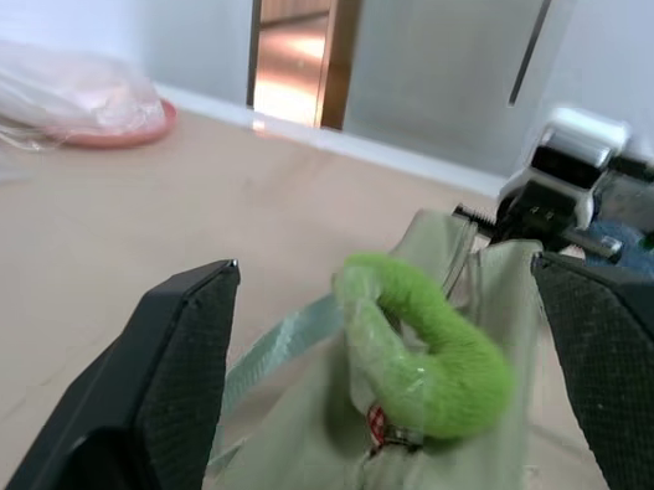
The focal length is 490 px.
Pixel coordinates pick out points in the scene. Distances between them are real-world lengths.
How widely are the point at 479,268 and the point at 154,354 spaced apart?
0.23m

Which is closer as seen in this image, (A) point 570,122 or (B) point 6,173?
(A) point 570,122

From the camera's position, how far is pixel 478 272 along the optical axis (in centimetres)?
26.8

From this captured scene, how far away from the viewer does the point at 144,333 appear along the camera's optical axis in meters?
0.07

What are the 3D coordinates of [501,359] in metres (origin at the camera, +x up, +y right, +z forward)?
(-0.045, 0.070, 0.190)

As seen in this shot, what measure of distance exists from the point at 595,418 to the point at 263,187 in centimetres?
54.2

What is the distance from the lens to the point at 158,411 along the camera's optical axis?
6.3 cm

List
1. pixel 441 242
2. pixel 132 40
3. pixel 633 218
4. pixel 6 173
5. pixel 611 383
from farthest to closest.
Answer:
pixel 132 40
pixel 6 173
pixel 633 218
pixel 441 242
pixel 611 383

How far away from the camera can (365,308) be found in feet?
0.62

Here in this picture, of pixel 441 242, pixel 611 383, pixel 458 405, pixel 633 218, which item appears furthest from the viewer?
pixel 633 218

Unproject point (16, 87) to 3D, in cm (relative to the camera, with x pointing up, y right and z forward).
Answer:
(18.0, -35.3, 56.4)

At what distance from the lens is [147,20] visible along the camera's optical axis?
86.9 centimetres

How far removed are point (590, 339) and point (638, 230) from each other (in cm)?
37.7

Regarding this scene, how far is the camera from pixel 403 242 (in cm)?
27.7

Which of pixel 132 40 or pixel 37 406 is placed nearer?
pixel 37 406

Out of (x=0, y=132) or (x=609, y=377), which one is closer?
(x=609, y=377)

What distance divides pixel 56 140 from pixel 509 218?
52.3 cm

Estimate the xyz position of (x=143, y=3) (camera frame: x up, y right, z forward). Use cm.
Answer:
(41.9, -31.6, 84.9)

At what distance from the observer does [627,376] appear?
6.8cm

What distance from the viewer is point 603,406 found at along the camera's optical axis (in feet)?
0.24

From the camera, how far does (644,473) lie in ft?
0.21

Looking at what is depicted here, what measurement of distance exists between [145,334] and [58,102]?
61.9 centimetres
